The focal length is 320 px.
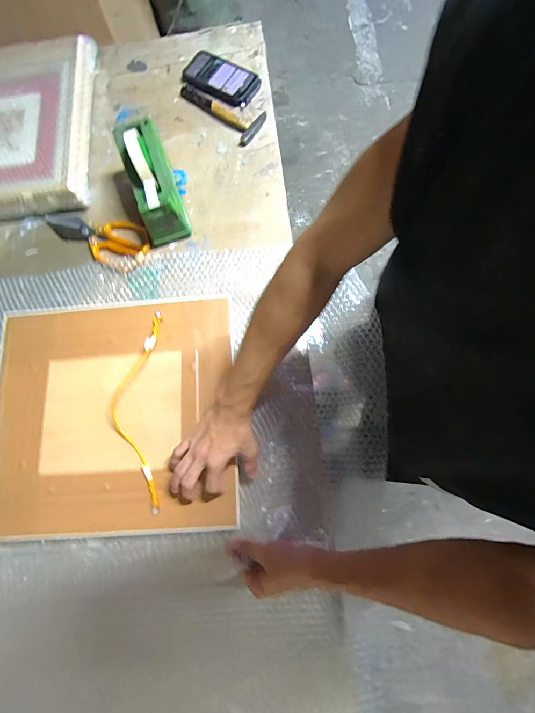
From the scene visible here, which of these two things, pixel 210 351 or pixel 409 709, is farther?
pixel 409 709

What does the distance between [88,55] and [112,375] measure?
73.9cm

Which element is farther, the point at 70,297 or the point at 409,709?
the point at 409,709

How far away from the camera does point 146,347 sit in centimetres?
51.1

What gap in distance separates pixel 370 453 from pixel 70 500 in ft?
1.537

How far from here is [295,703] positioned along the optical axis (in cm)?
44.9

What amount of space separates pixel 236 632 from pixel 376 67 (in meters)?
2.408

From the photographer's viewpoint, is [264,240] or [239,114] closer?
[264,240]

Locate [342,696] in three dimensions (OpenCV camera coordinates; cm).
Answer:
(10.5, 47.7, 44.5)

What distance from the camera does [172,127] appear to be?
0.689 metres

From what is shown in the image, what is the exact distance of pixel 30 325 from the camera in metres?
0.559

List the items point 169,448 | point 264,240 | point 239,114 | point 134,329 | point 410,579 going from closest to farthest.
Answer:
1. point 410,579
2. point 169,448
3. point 134,329
4. point 264,240
5. point 239,114

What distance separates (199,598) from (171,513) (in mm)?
135

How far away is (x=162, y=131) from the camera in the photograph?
2.240ft

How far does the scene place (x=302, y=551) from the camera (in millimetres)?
407

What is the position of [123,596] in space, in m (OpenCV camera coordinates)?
(-0.215, 0.360, 0.475)

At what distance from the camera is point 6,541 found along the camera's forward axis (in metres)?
0.487

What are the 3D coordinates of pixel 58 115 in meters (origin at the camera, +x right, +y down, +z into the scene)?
(-0.424, -0.489, 0.642)

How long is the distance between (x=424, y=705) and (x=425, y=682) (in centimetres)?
6.1

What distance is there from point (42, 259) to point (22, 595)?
1.930 feet

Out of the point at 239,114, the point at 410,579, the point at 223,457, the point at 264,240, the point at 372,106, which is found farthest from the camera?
the point at 372,106

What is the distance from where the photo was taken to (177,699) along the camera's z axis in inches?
17.75

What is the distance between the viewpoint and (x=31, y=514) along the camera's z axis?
0.489 m
